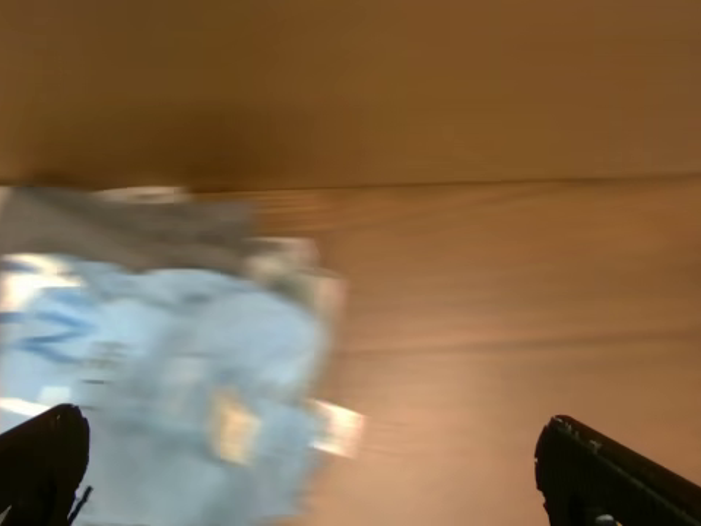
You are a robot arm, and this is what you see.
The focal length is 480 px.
<question>The point at <440, 485> — depth (cm)? Tell me briefly.</question>
<answer>About 39.7 cm.</answer>
<question>Identify the one closer to the camera: the point at <159, 357> or the point at <427, 326>. Tell me briefly.</question>
<answer>The point at <159, 357>.</answer>
<question>Do you think the point at <307, 298> or the point at <673, 396> is closer to the camera? Tell me briefly.</question>
<answer>It's the point at <307, 298>.</answer>
